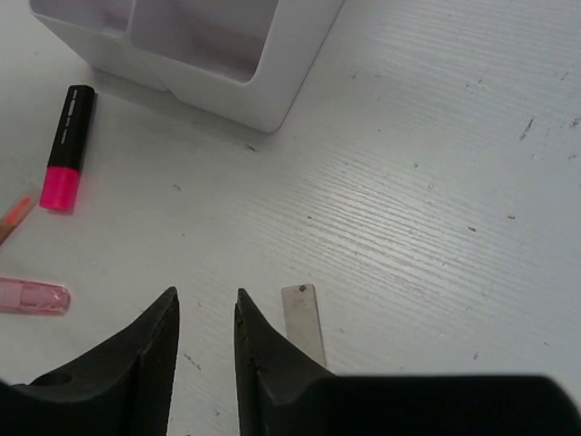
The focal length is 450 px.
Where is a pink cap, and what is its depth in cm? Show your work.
Position in the image: (61, 179)
Endpoints: (55, 211), (65, 167)
Apparent size = √((65 - 55)² + (211 - 167)²) = 45 px
Real size ≈ 3.5 cm
Depth = focal length × real size / apparent size = 450 × 3.5 / 45 = 35.0 cm
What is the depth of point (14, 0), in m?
0.422
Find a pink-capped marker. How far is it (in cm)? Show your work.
Position in the image: (9, 295)
Endpoints: (21, 312), (23, 280)
Apparent size = √((23 - 21)² + (312 - 280)²) = 32 px
Real size ≈ 2.5 cm
Depth = focal length × real size / apparent size = 450 × 2.5 / 32 = 35.2 cm
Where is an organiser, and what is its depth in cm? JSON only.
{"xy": [222, 38], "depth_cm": 31.0}
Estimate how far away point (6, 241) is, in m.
0.373
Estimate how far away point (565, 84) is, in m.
0.262
